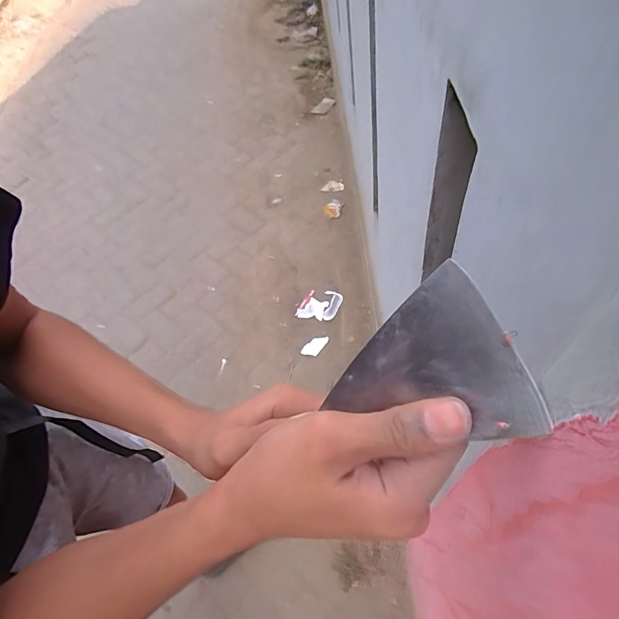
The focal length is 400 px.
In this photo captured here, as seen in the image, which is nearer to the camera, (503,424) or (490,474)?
(503,424)

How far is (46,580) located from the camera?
0.261m

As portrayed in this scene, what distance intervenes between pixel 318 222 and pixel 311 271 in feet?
1.100

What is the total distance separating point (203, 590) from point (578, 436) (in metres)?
1.355

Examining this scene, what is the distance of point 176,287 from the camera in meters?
1.866

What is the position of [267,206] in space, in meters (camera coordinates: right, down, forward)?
(-0.224, -0.550, 2.181)

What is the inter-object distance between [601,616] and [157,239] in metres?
2.217

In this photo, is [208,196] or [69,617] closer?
[69,617]

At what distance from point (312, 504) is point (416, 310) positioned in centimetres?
9.6

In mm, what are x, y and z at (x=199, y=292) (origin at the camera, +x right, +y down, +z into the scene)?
(-503, -77, 1860)

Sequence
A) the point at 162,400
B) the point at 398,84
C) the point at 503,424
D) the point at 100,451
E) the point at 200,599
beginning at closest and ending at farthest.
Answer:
1. the point at 503,424
2. the point at 162,400
3. the point at 100,451
4. the point at 398,84
5. the point at 200,599

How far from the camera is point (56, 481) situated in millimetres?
558

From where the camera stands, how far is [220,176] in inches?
92.82

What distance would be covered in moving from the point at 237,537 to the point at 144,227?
7.206ft

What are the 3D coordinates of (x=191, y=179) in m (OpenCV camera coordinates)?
(-0.680, -0.753, 2.380)

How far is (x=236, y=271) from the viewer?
1.923m

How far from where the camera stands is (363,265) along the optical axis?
5.792 feet

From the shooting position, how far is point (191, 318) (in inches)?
69.68

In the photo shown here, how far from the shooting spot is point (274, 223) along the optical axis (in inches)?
82.11

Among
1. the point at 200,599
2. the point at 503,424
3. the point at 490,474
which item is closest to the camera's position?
the point at 503,424

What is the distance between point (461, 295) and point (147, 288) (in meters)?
1.898

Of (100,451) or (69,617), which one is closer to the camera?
(69,617)

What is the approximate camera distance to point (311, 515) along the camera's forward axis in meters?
0.178
